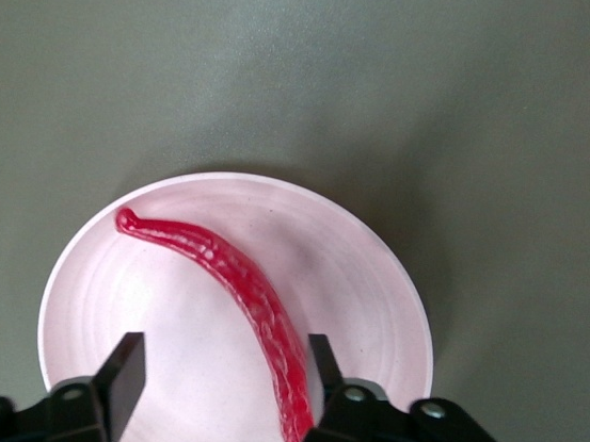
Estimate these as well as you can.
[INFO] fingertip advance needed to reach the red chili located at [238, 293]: 0.043 m.
